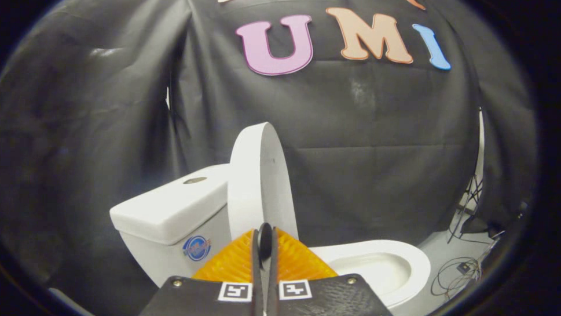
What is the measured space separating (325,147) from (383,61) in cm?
50.5

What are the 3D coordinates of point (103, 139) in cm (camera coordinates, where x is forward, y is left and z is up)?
(37.4, 51.5, 6.5)

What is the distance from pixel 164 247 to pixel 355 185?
72.4 centimetres

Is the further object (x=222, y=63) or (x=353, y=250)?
(x=222, y=63)

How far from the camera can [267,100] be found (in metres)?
0.73

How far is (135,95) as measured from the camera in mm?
449

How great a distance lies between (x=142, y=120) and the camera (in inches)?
18.98

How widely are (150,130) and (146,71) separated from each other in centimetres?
24.6

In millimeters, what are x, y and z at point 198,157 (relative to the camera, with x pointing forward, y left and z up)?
(672, 310, 3)

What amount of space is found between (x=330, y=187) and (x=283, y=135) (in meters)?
0.31

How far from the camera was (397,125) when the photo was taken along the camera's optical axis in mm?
662

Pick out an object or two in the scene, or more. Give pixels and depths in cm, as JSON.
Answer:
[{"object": "tank", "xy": [168, 212], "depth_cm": 17.2}]

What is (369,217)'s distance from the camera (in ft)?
2.45

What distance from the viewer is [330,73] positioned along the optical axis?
0.67 meters

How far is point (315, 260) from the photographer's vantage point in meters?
0.10

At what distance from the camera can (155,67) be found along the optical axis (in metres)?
0.49

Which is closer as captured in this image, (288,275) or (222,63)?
(288,275)
